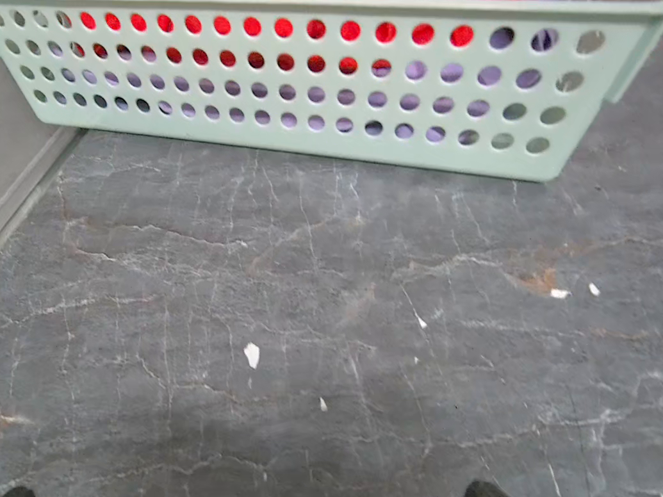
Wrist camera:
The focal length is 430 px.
Measured from the camera, the farther of the green basket seen at 300,1 and the point at 104,398 is the green basket seen at 300,1.
In this image, the depth of the point at 325,15 is roughly 19 centimeters.
The point at 380,192 is farther from the camera than the point at 425,464 by 8 centimeters.
Seen from the camera, the point at 232,240 lies at a depth of 21 centimeters.
From the look of it, the point at 447,340 is 18 centimeters from the camera.
The direct distance between the green basket seen at 300,1 and the point at 232,240 works out to 10 centimeters.
